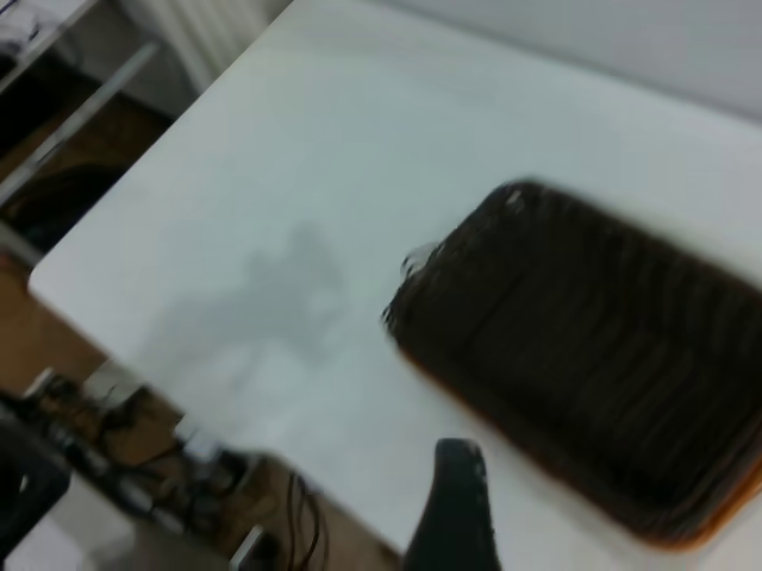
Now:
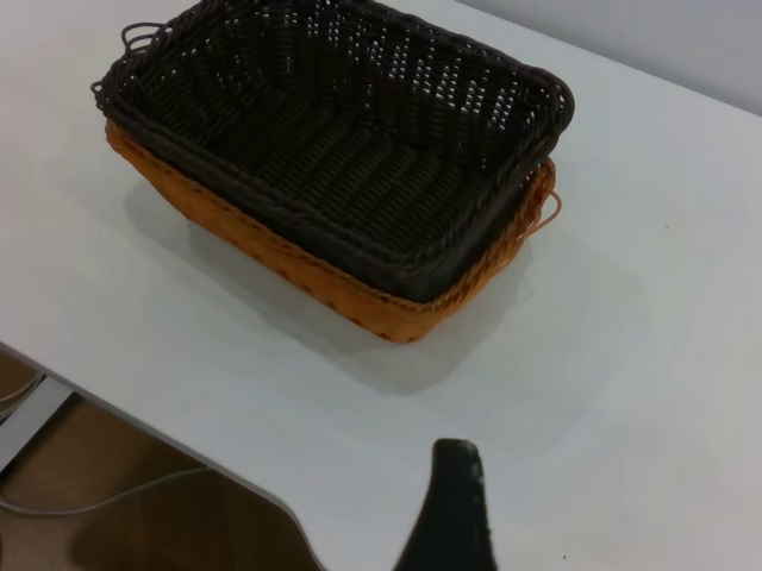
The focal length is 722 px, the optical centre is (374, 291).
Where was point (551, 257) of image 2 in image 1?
out of view
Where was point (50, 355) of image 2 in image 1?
[359, 519]
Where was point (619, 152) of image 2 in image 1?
out of view
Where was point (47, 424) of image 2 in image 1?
hidden
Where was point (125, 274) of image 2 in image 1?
[411, 446]
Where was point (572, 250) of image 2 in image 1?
out of view
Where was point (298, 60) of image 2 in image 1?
[553, 246]
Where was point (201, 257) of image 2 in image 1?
[471, 433]
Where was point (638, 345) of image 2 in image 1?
out of view
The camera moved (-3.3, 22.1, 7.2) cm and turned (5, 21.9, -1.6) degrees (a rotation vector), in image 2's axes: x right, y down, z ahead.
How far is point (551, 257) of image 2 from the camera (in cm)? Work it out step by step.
In image 1: out of view, so can't triangulate
Depth by eye ≈ 60.0 cm
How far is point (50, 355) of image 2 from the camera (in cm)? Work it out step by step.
In image 1: (359, 519)
Lens distortion: small
With the camera's turn undone = (359, 519) rotated by (-5, -21.9, 1.6) degrees = (52, 611)
Shift in y = 611 - 355 = 256 px
Pixels from centre = 611 - 291 = 320 px
Depth = (focal length × move down - pixels from centre × move ahead) / shift = (722 × 22.1 - 320 × 7.2) / 256 = (15956.2 - 2304) / 256 = 13652.2 / 256 = 53.3 cm
